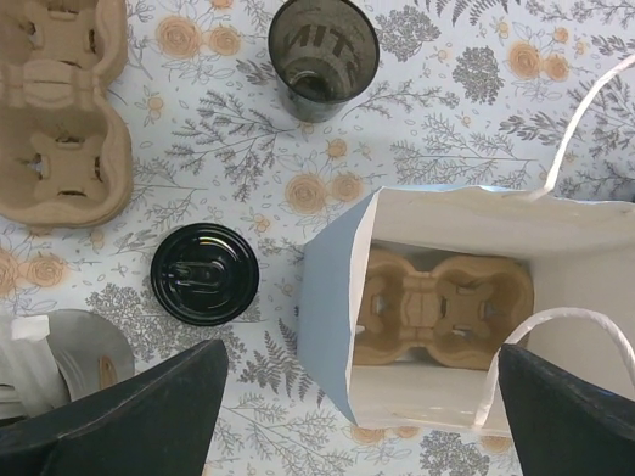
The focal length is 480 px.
**Question:** To grasp the loose black lid, what opening width is needed?
A) 0.4 inches B) 1.7 inches C) 0.8 inches D) 3.5 inches
**Answer:** D

**Question:** Range to the beige cup carrier?
A) 9.7 inches B) 14.4 inches
**Answer:** B

